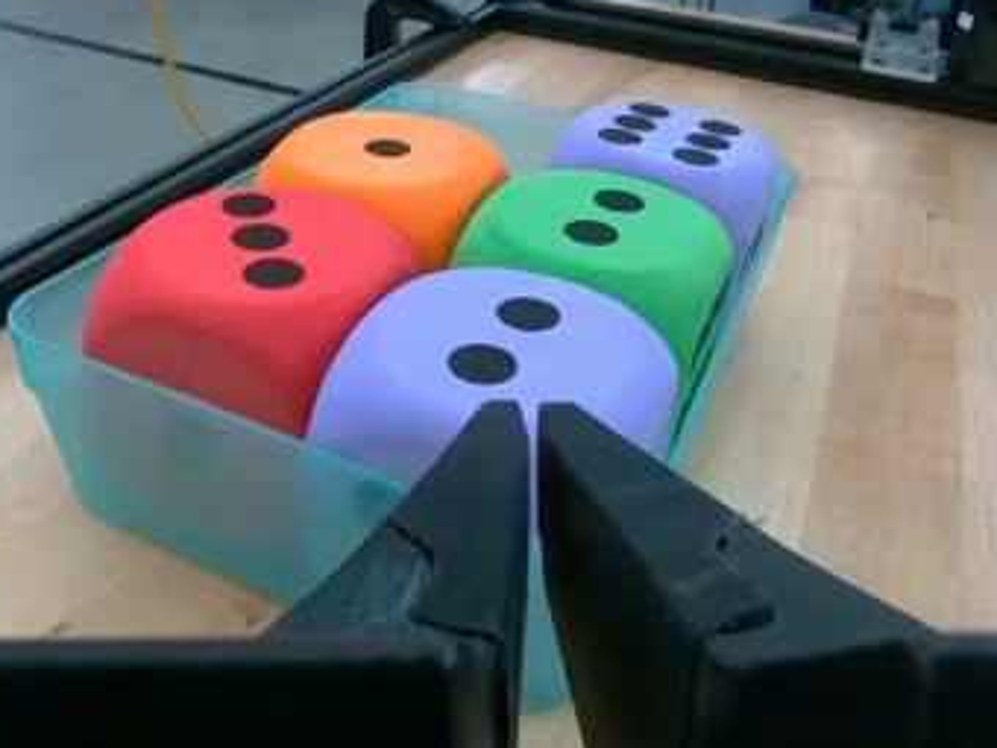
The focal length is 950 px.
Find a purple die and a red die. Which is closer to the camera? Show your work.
Purple die: at (678, 145), depth ≈ 36.0 cm
Red die: at (247, 274), depth ≈ 26.8 cm
Compare the depths: 26.8 < 36.0
Closer to the camera: red die
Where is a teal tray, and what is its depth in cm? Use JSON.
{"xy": [209, 482], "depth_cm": 25.6}
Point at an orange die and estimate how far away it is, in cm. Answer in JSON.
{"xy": [406, 165], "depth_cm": 33.5}
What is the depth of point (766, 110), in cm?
64.8
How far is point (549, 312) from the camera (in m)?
0.256
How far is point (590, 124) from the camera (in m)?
0.368
